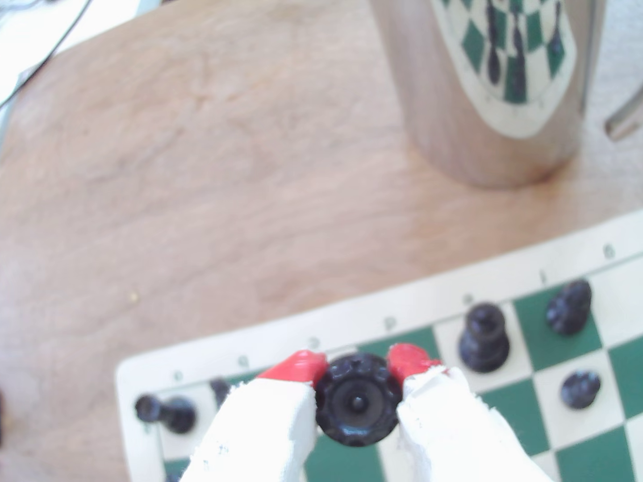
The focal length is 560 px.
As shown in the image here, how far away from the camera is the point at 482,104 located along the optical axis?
21.1 cm

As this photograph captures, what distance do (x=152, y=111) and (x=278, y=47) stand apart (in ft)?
0.319

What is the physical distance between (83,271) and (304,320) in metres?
0.153

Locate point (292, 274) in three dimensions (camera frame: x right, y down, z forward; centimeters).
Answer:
(-1.5, 1.7, 28.0)

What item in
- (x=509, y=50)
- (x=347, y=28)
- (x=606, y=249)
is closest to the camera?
(x=509, y=50)

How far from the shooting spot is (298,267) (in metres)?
0.281

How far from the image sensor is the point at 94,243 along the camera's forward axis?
0.326 m

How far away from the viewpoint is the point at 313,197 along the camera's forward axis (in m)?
0.295

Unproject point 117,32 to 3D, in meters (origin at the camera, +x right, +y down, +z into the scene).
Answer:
(-0.179, -0.183, 0.417)

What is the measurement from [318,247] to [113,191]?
0.494ft

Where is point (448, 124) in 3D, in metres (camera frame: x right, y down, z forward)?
(0.056, -0.052, 0.235)

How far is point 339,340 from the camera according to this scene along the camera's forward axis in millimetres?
260

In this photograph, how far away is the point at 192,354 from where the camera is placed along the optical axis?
0.909ft

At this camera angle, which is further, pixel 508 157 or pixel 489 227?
pixel 489 227

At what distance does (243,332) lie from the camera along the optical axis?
0.900 ft

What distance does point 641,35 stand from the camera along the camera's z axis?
0.922 ft

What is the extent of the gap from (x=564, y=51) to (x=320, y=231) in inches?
6.14

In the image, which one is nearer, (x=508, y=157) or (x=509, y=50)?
(x=509, y=50)

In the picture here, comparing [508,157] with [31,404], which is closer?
[508,157]

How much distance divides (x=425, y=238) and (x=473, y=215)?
27 mm

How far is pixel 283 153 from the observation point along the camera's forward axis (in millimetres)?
312

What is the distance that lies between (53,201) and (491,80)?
304 mm

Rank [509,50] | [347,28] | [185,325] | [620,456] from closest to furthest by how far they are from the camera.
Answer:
[509,50] < [620,456] < [185,325] < [347,28]
